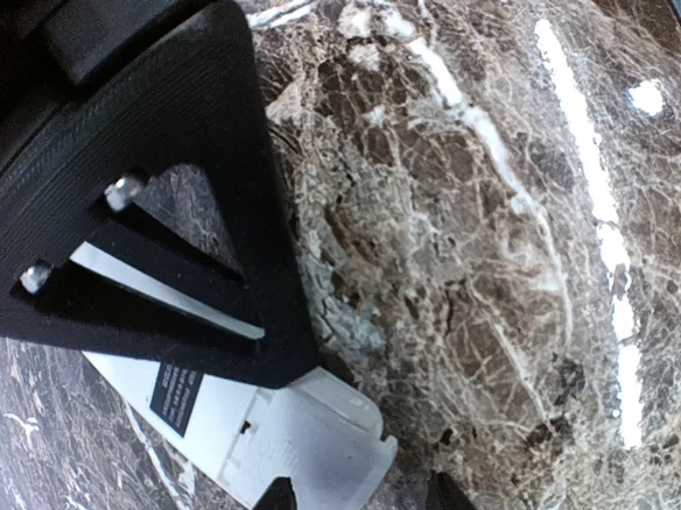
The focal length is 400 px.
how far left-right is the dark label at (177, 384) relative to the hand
0.057 m to the left
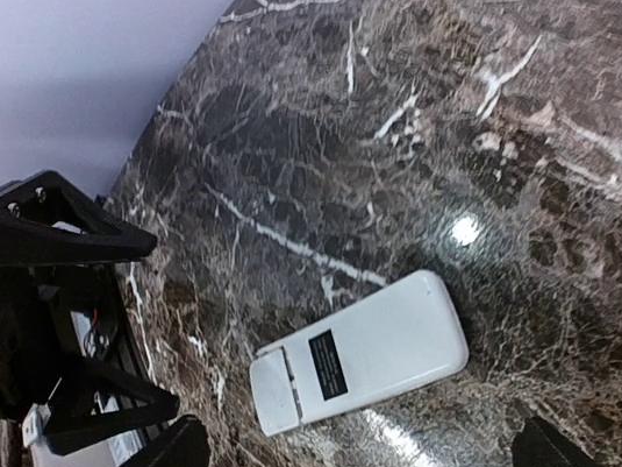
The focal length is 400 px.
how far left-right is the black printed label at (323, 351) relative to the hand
0.021 m to the left
